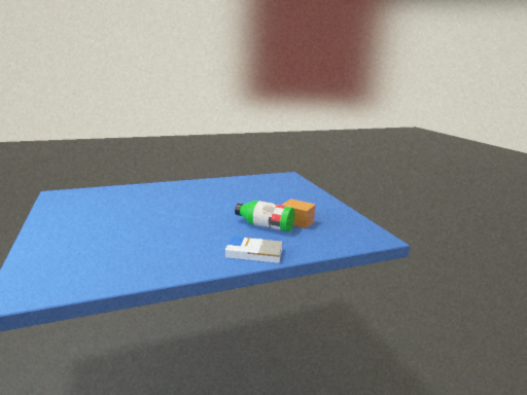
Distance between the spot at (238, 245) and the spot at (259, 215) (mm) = 124
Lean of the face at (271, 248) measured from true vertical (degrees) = 89
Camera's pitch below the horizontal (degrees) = 20
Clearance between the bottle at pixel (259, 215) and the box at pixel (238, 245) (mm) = 65
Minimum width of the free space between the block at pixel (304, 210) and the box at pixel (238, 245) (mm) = 122
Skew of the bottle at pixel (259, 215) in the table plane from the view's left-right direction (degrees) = 24
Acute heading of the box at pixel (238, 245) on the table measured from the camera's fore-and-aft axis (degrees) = 82
